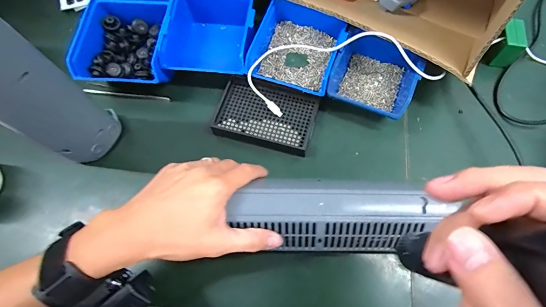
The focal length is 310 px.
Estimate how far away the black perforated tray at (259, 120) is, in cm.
44.5
